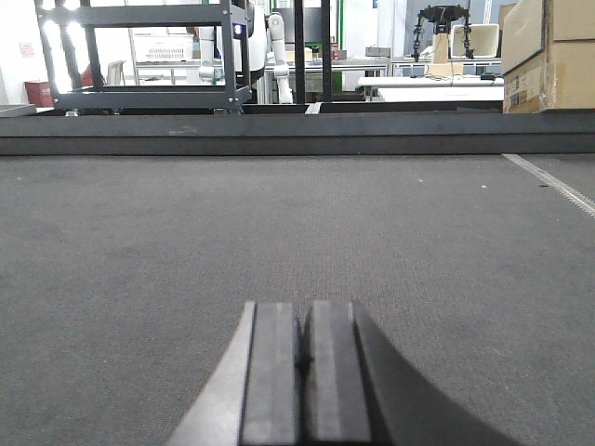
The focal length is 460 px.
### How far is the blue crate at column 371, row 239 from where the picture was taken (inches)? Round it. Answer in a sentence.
I don't see a blue crate.

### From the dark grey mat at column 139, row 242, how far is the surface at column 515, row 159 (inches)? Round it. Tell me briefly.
Roughly 26 in.

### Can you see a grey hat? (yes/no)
no

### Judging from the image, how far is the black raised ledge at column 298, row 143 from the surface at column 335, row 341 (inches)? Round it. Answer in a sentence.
They're about 32 in apart.

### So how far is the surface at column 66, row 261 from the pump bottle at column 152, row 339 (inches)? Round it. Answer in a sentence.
I can't see the pump bottle here.

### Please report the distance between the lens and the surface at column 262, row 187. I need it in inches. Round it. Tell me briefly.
Roughly 29 in from the viewpoint.

